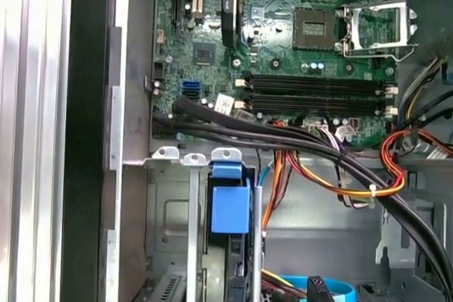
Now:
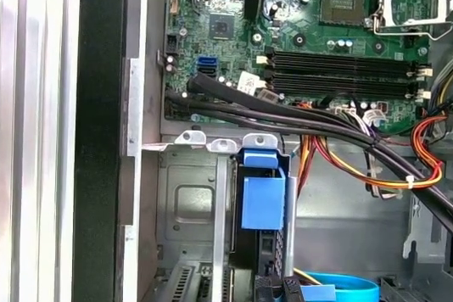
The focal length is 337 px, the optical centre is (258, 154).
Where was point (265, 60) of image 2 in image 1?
[243, 83]
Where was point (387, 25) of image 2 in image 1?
[355, 48]
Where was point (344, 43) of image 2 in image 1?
[317, 66]
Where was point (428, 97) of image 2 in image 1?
[396, 113]
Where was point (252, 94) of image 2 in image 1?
[228, 114]
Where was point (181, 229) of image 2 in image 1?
[169, 241]
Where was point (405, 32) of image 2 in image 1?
[372, 55]
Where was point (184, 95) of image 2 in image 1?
[170, 116]
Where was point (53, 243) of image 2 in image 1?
[48, 257]
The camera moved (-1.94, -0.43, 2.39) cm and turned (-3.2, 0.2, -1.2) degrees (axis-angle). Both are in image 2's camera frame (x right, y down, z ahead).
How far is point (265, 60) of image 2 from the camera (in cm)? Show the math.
Match in image 1: (243, 83)
Lens distortion: small
Without the rotation = (243, 83) rotated by (3.2, -0.2, 1.2) degrees = (243, 63)
Parallax in x = 243 - 265 = -22 px
Pixels from centre = 243 - 258 = -15 px
Depth = (focal length * move right - pixels from centre * move ahead) / parallax = (337 * (-1.94) - (-15) * 2.39) / (-22) = (-653.78 - (-35.85)) / (-22) = -617.93 / (-22) = 28.1 cm
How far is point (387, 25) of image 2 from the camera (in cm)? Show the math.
Match in image 1: (355, 48)
Lens distortion: small
Without the rotation = (355, 48) rotated by (3.2, -0.2, 1.2) degrees = (358, 29)
Parallax in x = 358 - 387 = -29 px
Pixels from centre = 358 - 258 = 100 px
Depth = (focal length * move right - pixels from centre * move ahead) / parallax = (337 * (-1.94) - 100 * 2.39) / (-29) = (-653.78 - 239) / (-29) = -892.78 / (-29) = 30.8 cm
